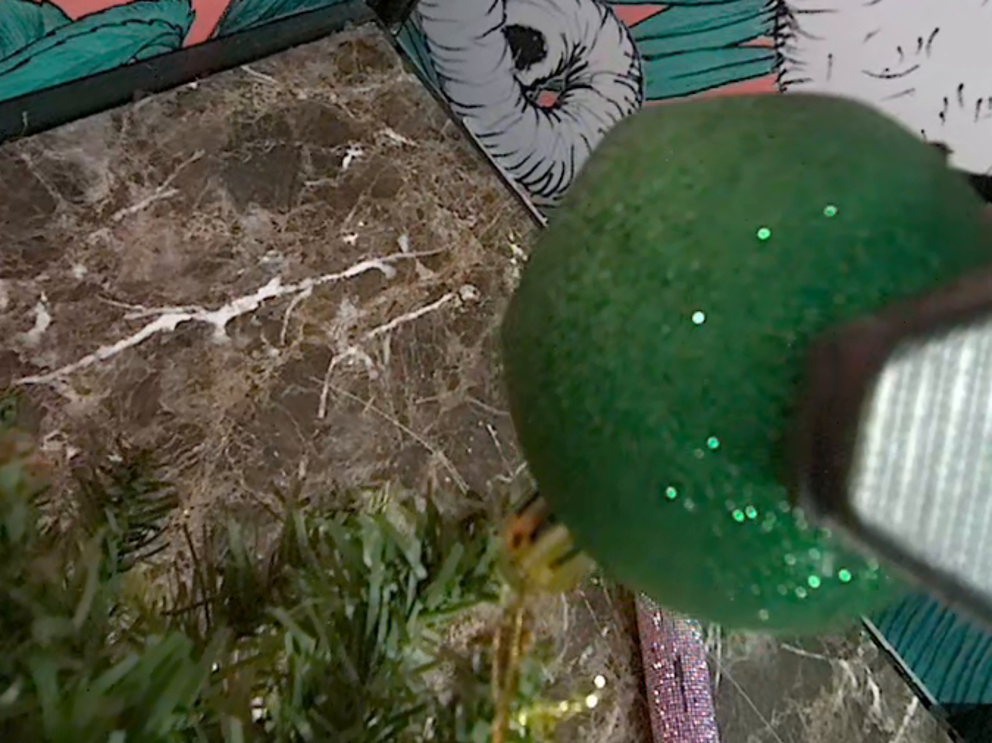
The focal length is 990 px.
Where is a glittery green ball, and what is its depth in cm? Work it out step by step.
Pixel: (751, 220)
Opposite edges: (657, 599), (810, 96)
Apparent size = sqrt((810 - 657)^2 + (599 - 96)^2) = 526 px
Real size: about 4.9 cm
Depth = focal length * real size / apparent size = 990 * 4.9 / 526 = 9.2 cm
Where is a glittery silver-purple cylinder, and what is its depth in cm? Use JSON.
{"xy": [673, 667], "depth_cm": 58.5}
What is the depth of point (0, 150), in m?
0.56
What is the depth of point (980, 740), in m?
0.74
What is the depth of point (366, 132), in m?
0.73
